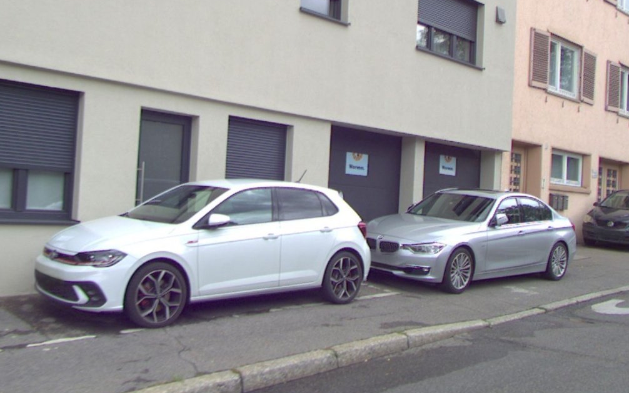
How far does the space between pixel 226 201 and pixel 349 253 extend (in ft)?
5.90

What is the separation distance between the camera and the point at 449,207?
11.3 meters

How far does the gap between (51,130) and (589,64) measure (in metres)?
14.6

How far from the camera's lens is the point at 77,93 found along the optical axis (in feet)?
24.3

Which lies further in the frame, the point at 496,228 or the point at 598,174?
the point at 598,174

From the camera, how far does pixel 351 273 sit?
7699 millimetres

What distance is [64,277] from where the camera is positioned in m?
5.77

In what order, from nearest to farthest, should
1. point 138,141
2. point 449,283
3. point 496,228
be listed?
point 138,141
point 449,283
point 496,228

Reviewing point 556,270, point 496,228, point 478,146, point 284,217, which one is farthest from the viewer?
point 478,146

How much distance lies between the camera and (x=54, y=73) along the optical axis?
7.20 meters

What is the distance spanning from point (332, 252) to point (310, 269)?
38 cm

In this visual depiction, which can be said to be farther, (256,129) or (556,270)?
(556,270)

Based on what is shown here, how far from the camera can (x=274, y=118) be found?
9.65 metres

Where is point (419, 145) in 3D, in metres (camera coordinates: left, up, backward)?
(-2.04, 0.98, -12.41)

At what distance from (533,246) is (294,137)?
4122 millimetres

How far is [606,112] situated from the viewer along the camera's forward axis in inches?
710

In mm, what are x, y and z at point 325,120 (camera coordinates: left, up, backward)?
(-160, 1228, -10350)

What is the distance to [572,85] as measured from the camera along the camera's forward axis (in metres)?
17.3

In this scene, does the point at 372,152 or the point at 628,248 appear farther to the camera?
the point at 628,248

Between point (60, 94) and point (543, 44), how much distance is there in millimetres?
12006

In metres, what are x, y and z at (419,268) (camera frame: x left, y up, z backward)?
(-1.43, -0.94, -8.75)

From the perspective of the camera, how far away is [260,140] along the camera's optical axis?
961cm

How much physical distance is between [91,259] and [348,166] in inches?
256
